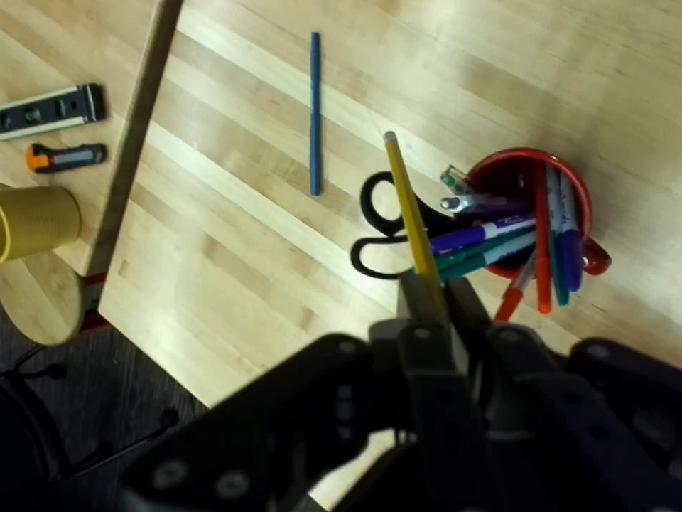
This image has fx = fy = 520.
Prompt: Estimate the camera's range to the orange-and-black knife at (70, 157). [centimetres] Just the number.
Response: 64.7

Prompt: What's the distance from my viewpoint to the small level at (34, 112) (centimetres)? Just the number.
Response: 65.6

Prompt: Give me the range from the camera to pixel (128, 448). [centimetres] Just the number.
Response: 211.3

Prompt: How far are the orange-and-black knife at (70, 157) and pixel (185, 41) from each other (centimetres)? Just the number.
Response: 22.3

Prompt: How far does the camera sit from pixel (17, 107) (centimetres)? Just the number.
Response: 66.7

Prompt: Which is closer to the camera if you compare pixel (491, 25) and pixel (342, 256)?
Response: pixel (491, 25)

